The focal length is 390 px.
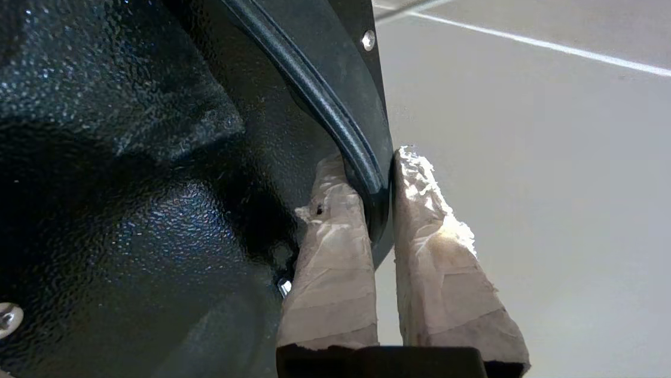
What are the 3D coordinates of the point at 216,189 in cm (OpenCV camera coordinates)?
(-3.7, 0.0, 12.1)

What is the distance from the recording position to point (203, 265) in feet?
0.400

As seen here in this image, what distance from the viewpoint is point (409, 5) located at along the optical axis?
0.453 m

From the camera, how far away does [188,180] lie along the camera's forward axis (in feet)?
0.367

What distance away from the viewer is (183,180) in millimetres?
111

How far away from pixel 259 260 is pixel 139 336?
0.147 feet

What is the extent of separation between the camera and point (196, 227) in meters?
0.117

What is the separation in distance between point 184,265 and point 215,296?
0.062ft

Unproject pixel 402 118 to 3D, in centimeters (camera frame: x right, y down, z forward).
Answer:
(8.4, -8.8, 48.3)

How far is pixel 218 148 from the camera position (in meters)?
0.118

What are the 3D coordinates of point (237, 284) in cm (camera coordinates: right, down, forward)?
(-3.5, 3.4, 13.6)

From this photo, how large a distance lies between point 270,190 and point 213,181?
0.97 inches

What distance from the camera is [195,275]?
0.395ft

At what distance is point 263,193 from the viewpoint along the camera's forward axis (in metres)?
0.137

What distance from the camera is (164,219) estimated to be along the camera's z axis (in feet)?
0.356

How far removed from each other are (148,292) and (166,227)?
19mm
